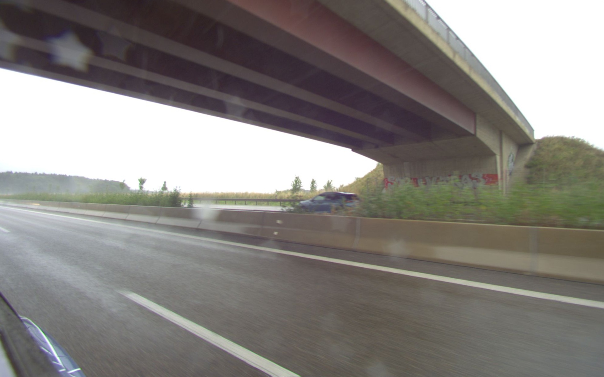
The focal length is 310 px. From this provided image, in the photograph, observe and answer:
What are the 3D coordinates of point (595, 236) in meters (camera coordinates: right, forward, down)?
(4.76, 5.01, 0.76)

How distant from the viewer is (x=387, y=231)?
7283 millimetres

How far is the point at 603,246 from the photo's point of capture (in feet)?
16.1

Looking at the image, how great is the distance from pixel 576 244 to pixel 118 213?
63.5 feet

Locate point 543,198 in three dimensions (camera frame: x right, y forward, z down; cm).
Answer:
(488, 621, 21)

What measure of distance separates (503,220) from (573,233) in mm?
1458

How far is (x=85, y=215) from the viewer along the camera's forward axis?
20.8 metres

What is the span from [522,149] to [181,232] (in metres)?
33.4

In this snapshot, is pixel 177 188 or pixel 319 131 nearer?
pixel 177 188

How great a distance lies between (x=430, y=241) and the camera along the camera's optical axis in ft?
21.8

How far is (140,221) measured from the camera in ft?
50.6

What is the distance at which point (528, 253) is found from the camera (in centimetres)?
554

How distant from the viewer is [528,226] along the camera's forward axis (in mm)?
6089

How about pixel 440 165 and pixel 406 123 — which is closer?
pixel 406 123

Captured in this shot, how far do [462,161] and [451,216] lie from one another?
22575mm

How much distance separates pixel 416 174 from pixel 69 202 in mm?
29566

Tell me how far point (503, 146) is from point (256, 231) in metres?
25.5

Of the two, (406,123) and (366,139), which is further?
(366,139)

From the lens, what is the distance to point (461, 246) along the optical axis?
20.3 feet

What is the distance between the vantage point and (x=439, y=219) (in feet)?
24.6

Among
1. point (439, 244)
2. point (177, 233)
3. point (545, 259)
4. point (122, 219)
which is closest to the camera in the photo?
point (545, 259)

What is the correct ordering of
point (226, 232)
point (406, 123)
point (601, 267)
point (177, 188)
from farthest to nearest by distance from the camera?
point (406, 123), point (177, 188), point (226, 232), point (601, 267)

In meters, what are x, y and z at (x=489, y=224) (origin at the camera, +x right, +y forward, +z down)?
(3.84, 6.28, 0.73)
